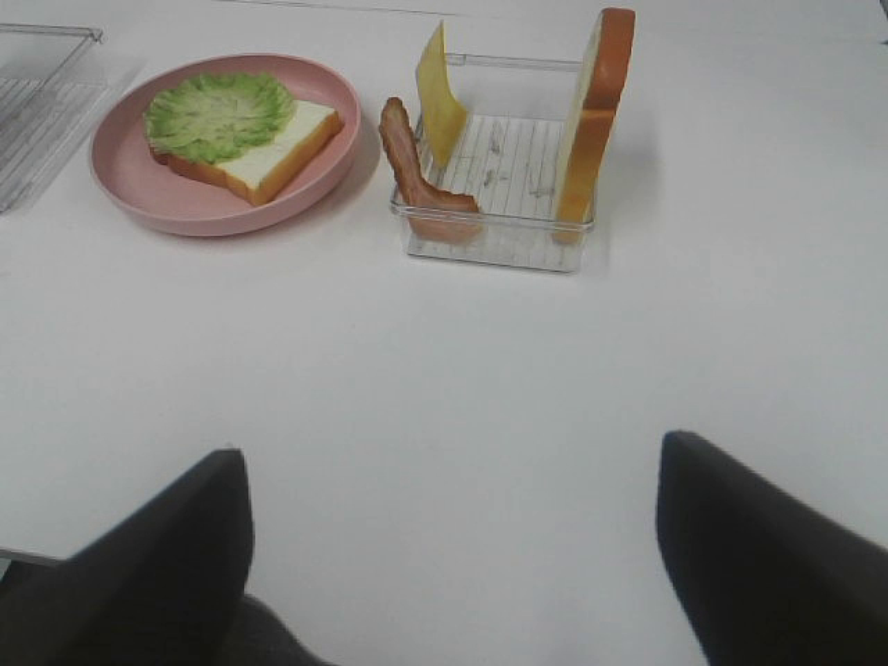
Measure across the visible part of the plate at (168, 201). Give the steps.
Real size: about 19.8 cm
Opposite edges: (91, 168), (360, 123)
Size in pixels = sqrt((360 - 91)^2 + (168 - 123)^2) = 273 px
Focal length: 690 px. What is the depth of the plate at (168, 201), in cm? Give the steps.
Depth = focal length * real size / size in pixels = 690 * 19.8 / 273 = 50.0 cm
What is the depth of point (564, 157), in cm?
47.3
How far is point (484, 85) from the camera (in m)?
0.568
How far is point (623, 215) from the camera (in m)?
0.503
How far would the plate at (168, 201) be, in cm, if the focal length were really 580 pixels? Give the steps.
Depth = focal length * real size / size in pixels = 580 * 19.8 / 273 = 42.1 cm
